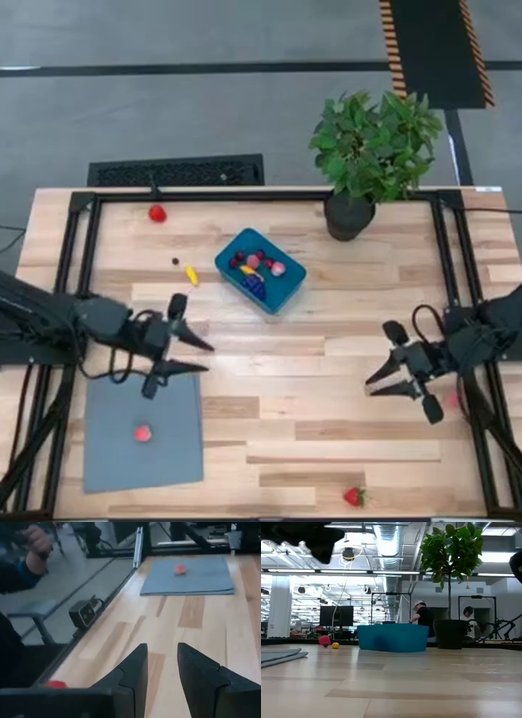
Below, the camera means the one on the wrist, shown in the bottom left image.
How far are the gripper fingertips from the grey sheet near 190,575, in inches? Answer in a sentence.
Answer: The separation between the fingertips and the grey sheet near 190,575 measures 17.5 inches.
